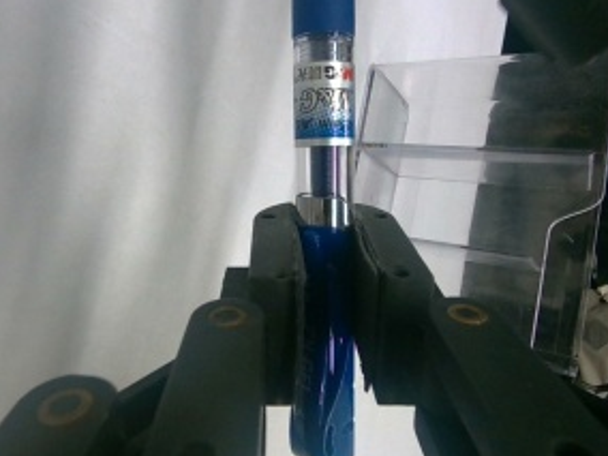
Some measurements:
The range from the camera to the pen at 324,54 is 8.2 centimetres.
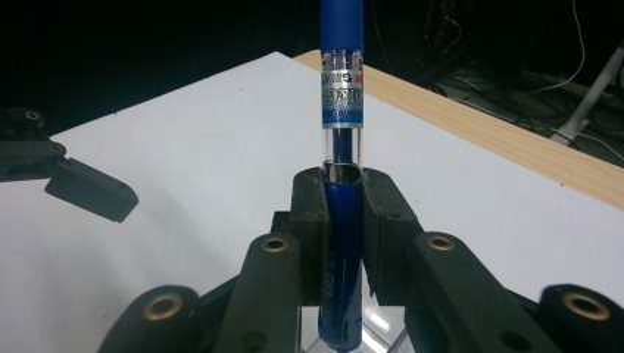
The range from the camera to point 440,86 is 159.6 centimetres.
